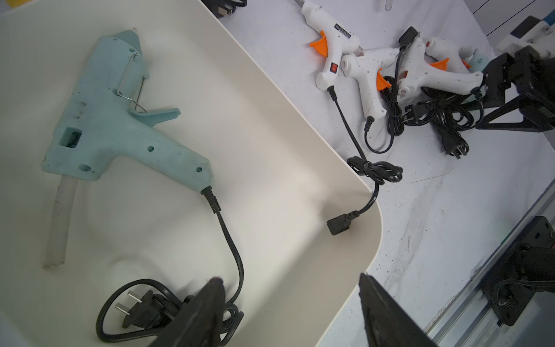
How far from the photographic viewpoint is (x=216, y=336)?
86 millimetres

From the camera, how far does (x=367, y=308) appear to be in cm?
8.4

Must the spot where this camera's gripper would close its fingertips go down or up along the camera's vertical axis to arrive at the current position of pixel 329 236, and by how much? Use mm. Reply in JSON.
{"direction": "down", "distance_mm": 24}

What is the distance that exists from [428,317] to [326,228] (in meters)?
0.196

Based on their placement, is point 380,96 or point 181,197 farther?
point 380,96

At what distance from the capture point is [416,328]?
61mm

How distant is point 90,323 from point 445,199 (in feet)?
1.576

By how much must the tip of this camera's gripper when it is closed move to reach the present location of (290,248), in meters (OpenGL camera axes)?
(0.006, -0.037, -0.146)

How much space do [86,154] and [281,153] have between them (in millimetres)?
192

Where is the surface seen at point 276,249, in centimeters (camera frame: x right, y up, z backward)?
(-1.0, -8.6, -23.7)

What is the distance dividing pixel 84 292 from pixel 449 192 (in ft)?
1.625

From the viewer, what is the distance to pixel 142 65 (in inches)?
7.98

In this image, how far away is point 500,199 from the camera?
0.351 meters

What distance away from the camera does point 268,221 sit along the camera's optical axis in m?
0.239

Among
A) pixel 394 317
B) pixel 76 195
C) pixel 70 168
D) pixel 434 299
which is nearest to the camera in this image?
pixel 394 317

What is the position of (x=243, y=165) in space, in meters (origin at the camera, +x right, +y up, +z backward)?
(-0.052, 0.009, -0.242)

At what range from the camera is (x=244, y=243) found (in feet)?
0.750

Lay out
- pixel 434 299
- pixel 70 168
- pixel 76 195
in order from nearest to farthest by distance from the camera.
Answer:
pixel 70 168, pixel 76 195, pixel 434 299

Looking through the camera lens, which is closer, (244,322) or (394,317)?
(394,317)

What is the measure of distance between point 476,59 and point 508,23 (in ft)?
0.565

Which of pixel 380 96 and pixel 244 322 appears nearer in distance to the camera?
pixel 244 322

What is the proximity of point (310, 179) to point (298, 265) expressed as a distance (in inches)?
4.04

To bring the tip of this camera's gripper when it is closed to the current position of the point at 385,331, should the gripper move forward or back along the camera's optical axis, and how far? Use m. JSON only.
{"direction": "back", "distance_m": 0.026}

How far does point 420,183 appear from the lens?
12.30 inches

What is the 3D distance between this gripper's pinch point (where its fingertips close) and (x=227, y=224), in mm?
149

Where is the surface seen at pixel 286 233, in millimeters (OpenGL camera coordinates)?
(1, -70, -242)

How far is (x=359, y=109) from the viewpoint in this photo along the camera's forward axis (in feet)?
0.999
